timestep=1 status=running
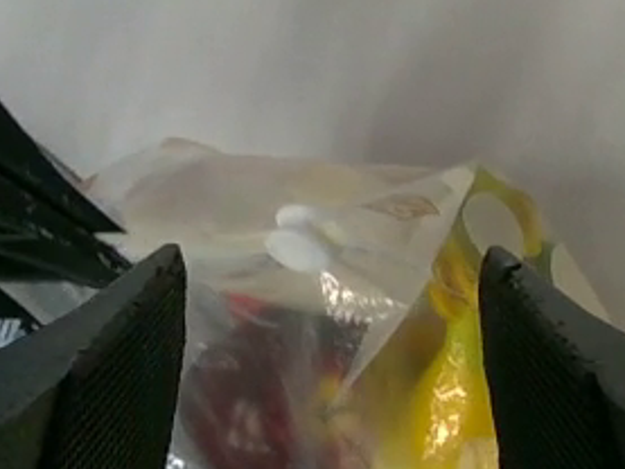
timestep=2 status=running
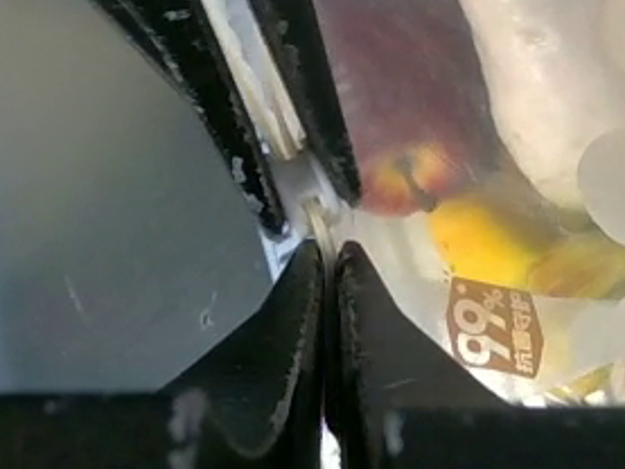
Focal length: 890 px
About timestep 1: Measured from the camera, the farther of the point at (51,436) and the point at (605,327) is the point at (605,327).
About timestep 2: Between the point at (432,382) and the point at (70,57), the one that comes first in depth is the point at (432,382).
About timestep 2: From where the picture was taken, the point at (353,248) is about 0.133 m away.
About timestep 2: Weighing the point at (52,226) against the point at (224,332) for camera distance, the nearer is the point at (224,332).
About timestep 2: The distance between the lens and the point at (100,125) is 0.548 m.
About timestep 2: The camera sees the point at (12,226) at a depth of 0.617 m.
